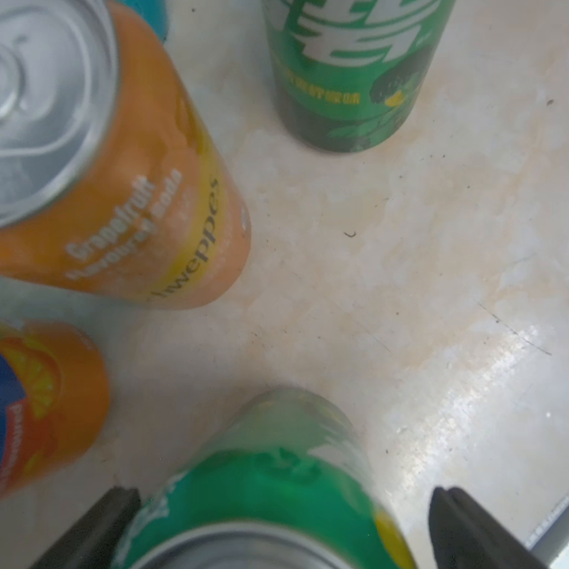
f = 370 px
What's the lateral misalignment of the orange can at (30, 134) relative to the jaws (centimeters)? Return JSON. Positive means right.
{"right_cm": -4.2}

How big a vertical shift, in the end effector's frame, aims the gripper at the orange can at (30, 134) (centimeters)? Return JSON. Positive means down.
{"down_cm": -8.1}

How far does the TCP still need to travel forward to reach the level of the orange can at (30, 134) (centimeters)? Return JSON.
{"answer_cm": 0.5}

